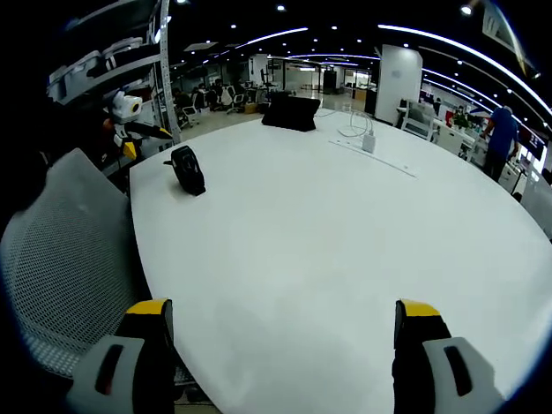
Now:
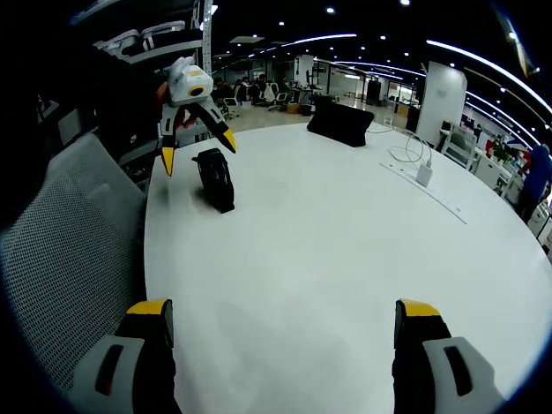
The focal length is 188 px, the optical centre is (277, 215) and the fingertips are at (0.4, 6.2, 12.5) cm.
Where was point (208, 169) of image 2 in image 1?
[181, 162]
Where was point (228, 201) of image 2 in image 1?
[200, 185]
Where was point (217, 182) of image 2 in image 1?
[189, 171]
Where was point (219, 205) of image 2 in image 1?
[193, 190]
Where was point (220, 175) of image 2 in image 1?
[191, 165]
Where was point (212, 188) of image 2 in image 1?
[185, 177]
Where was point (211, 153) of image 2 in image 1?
[181, 150]
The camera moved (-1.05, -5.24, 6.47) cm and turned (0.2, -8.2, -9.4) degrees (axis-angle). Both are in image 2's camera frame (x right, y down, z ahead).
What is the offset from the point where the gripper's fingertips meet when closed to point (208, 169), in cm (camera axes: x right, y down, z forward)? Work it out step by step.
Match in image 1: (181, 162)
Lens distortion: too large to triangulate
Estimated depth ~ 27.0 cm
Right of the camera ~ -10.7 cm
Down from the camera ~ -7.2 cm
From the fingertips = (right, down, depth) - fingertips = (-10.7, -7.2, 27.0) - (0.4, 6.2, 12.5) = (-11.1, -13.4, 14.5) cm
Is that point where the fingertips would close? no
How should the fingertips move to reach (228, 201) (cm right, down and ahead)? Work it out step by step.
Match in image 1: (200, 185)
Lens distortion: too large to triangulate
Estimated depth ~ 29.5 cm
Right of the camera ~ -7.9 cm
Down from the camera ~ -2.2 cm
From the fingertips = (right, down, depth) - fingertips = (-7.9, -2.2, 29.5) - (0.4, 6.2, 12.5) = (-8.3, -8.4, 17.0) cm
Is that point where the fingertips would close? no
